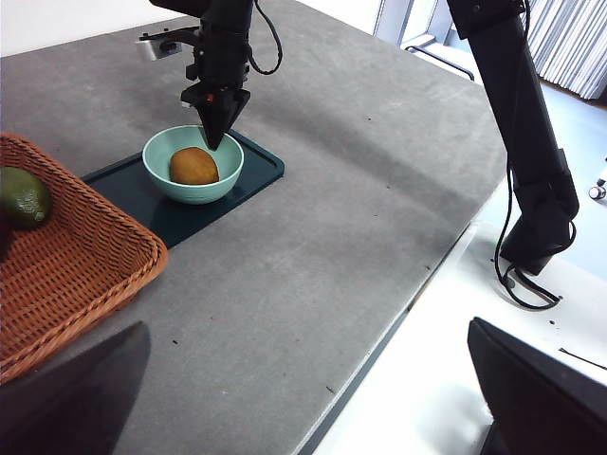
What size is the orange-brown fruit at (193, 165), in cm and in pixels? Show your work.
True span ≈ 5.7 cm
Edges: (170, 165), (215, 165)
Span in pixels = 215 − 170 = 45 px
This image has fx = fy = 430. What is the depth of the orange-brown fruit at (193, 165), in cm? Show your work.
Distance from the camera = focal length × true span / span in pixels = 430 × 5.7 / 45 = 54.5 cm
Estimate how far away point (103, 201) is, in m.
0.456
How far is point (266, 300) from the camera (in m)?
0.477
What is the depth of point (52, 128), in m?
0.625
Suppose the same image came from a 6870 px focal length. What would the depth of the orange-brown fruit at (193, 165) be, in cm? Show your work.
Distance from the camera = focal length × true span / span in pixels = 6870 × 5.7 / 45 = 870.2 cm
